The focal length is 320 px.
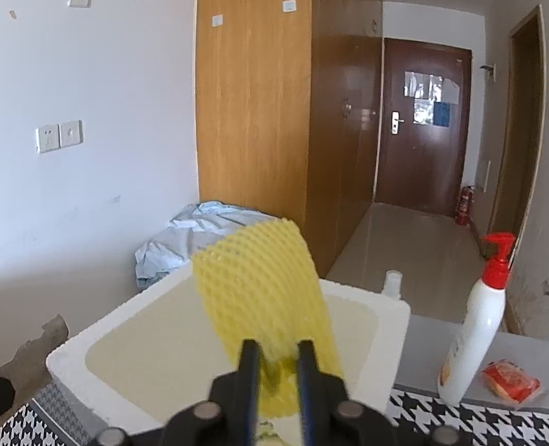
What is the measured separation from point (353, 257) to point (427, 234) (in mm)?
1037

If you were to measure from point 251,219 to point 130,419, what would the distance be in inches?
51.22

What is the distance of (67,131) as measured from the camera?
0.879 metres

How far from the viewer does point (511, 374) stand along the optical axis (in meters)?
0.277

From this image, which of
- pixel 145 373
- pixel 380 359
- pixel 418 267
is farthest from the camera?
pixel 418 267

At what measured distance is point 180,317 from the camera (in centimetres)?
22.4

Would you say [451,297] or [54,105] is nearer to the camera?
[54,105]

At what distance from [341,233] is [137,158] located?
1505 millimetres

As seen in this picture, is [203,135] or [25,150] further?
[203,135]

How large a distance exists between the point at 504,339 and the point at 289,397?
45.0 centimetres

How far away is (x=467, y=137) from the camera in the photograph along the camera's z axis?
9.852 ft

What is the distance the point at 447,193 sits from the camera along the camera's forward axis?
3.296 meters

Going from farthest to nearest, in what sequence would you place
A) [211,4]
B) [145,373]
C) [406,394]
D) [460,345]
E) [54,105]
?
[211,4], [54,105], [406,394], [460,345], [145,373]

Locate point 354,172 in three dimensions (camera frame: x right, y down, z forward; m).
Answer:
(0.623, -0.401, 2.404)

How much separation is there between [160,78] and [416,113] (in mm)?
2936

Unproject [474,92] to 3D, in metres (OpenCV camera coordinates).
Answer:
(2.193, -1.547, 2.804)

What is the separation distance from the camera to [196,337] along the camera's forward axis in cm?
23.8

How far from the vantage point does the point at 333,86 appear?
5.021 feet

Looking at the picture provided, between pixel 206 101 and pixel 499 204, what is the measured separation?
2.323 metres

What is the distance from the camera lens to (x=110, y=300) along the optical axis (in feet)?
3.784

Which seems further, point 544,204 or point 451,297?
point 451,297

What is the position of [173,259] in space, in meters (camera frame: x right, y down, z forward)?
(-0.387, 0.134, 1.164)

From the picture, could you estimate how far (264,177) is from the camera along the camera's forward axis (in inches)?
56.83
